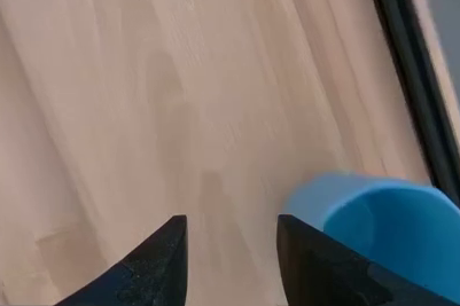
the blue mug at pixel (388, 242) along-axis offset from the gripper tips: 11.9 cm.
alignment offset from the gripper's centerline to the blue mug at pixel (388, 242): Right: 11.5 cm, then down: 8.0 cm.
